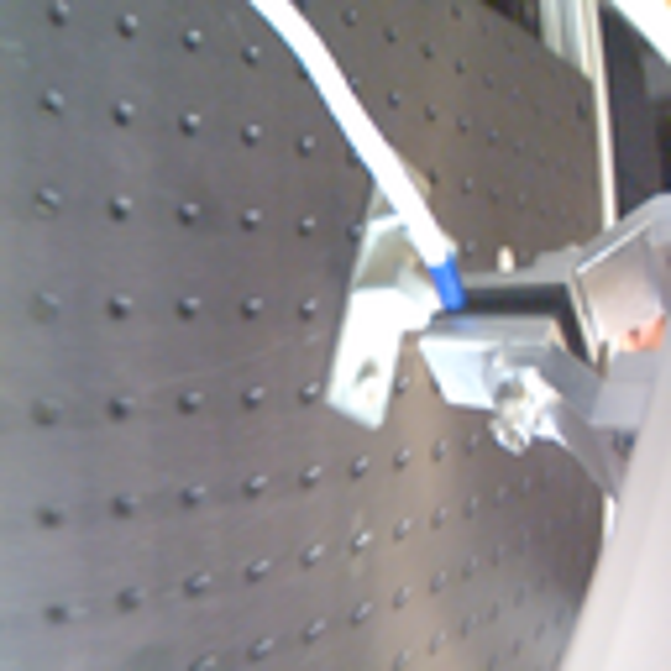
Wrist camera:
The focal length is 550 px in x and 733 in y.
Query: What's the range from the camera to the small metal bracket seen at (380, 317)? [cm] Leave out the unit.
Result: 22.4
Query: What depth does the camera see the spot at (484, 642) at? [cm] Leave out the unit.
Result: 27.0
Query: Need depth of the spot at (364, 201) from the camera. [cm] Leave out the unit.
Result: 22.4
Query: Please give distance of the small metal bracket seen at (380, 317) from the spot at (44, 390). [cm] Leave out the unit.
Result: 13.0
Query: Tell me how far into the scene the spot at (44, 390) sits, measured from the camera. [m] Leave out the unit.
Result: 0.151
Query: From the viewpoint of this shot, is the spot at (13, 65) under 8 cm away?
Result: no
